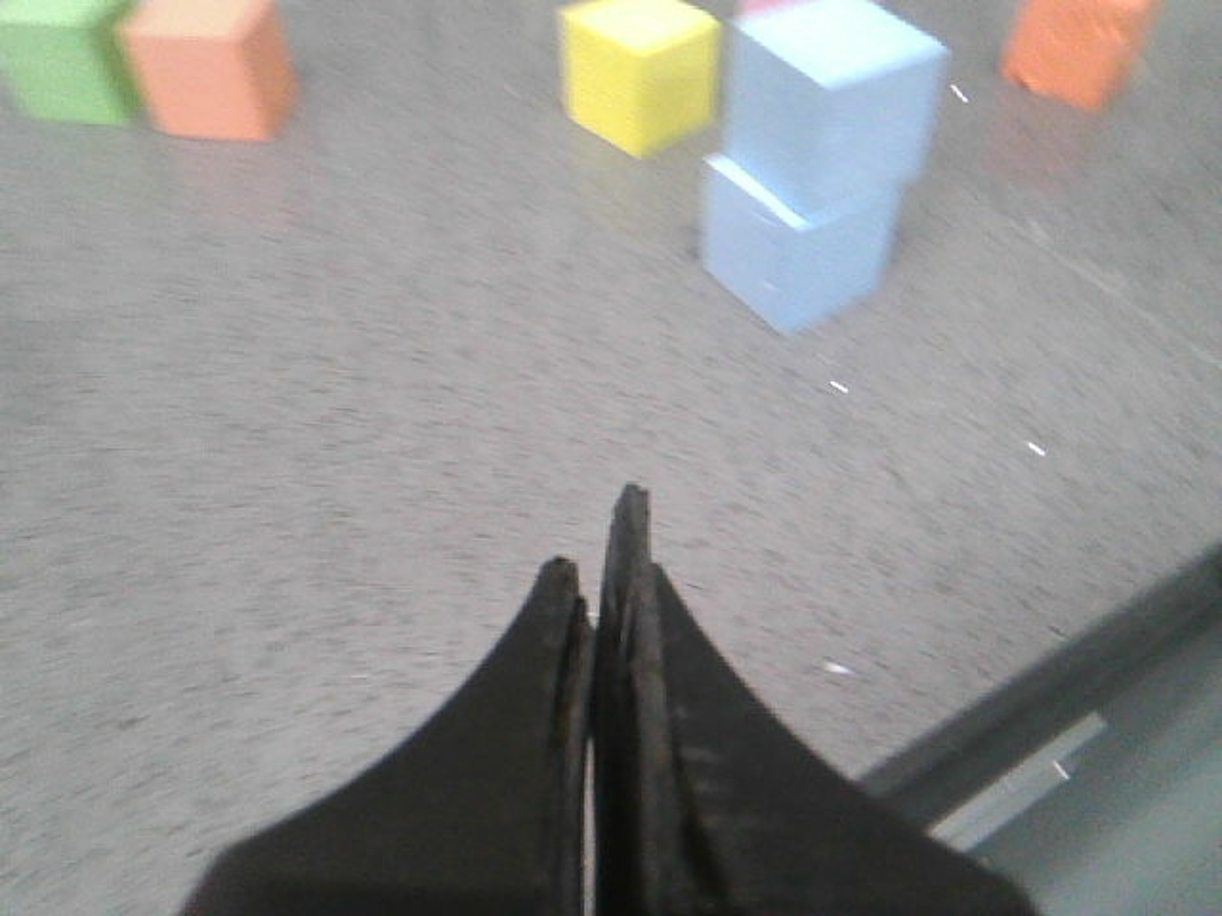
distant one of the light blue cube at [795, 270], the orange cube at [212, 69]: orange cube
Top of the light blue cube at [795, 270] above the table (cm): 5.9
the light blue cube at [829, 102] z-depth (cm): 34.8
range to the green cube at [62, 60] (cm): 52.9
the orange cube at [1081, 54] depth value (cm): 55.6
